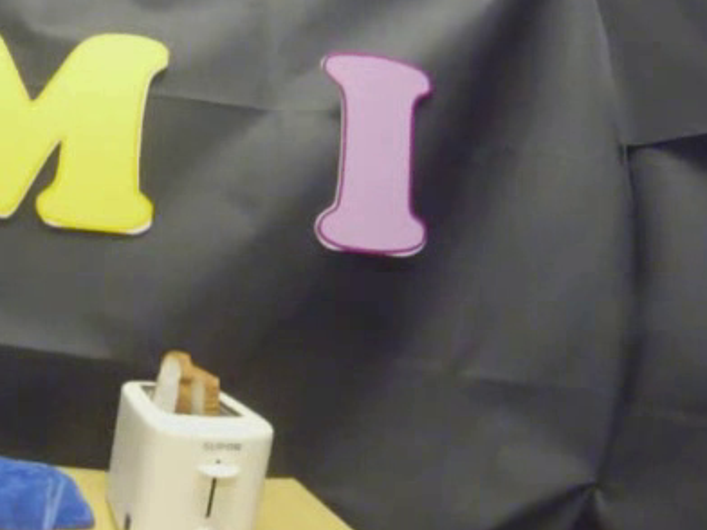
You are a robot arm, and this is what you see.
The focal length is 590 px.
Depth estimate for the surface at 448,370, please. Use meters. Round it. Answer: 0.75m
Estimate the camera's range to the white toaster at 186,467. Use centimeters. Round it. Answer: 44cm
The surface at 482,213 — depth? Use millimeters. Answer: 772mm
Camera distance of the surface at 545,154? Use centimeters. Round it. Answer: 78cm
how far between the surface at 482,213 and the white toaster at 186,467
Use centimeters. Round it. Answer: 53cm
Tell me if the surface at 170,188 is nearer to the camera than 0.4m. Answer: nope
